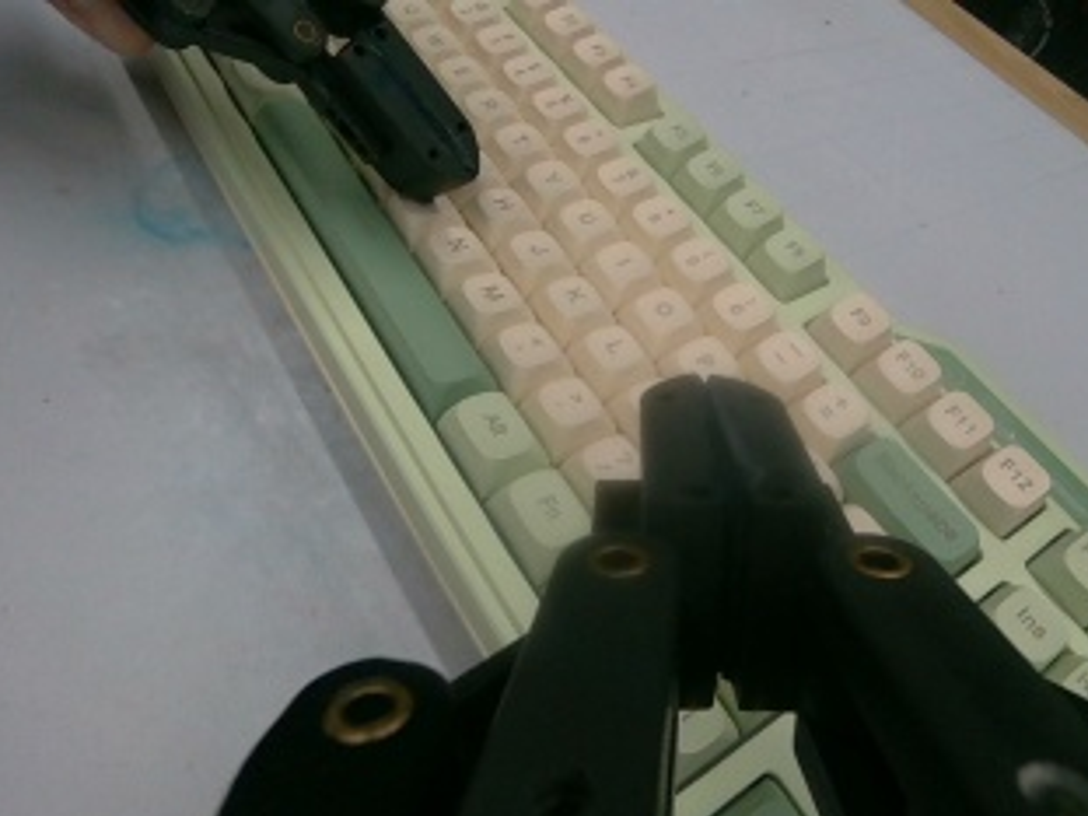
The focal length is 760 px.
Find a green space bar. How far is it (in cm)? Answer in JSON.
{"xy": [446, 372], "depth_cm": 17.6}
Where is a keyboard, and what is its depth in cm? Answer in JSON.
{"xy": [613, 271], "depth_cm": 20.6}
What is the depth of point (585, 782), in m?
0.051
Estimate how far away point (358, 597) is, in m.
0.170
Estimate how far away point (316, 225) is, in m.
0.202
